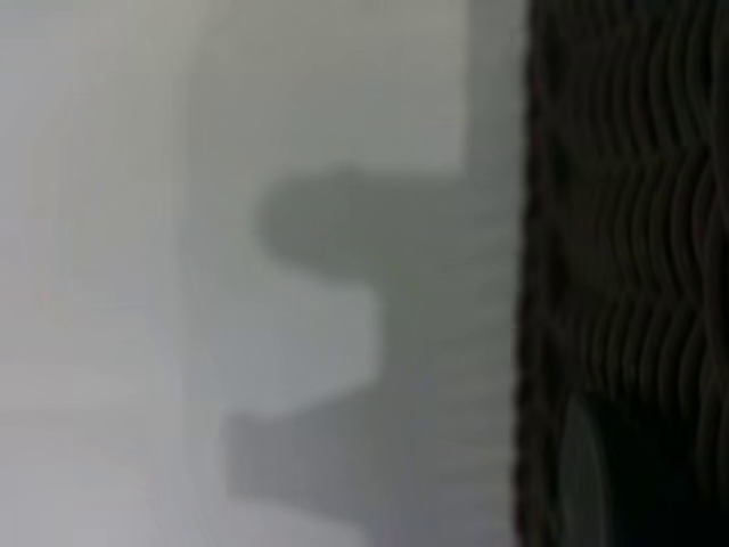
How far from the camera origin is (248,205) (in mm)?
233

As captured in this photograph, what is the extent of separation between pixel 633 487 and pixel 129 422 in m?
0.18

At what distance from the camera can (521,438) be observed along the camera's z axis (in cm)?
23.1

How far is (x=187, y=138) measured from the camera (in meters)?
0.23

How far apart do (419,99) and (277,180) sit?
0.178 feet

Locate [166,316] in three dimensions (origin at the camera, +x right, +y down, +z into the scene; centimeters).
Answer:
(-6.9, 1.2, 23.4)

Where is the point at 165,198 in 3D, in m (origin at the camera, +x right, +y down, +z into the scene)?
(-0.069, -0.028, 0.233)

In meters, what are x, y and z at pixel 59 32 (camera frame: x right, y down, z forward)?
(-0.104, -0.083, 0.234)

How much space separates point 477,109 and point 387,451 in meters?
0.12

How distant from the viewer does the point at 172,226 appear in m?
0.23

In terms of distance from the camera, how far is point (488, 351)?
23.1cm

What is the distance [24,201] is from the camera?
0.23 m

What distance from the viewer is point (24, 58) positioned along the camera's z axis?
23.4 cm

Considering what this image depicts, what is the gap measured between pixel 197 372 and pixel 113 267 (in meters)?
0.04

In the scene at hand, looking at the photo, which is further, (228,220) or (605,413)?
(228,220)

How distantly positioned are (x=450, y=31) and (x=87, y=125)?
0.12m

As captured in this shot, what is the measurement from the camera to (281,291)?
23.3 centimetres

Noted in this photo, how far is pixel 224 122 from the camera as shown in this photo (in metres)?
0.23

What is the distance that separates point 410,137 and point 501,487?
0.393 ft

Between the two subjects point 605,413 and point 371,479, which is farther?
point 371,479
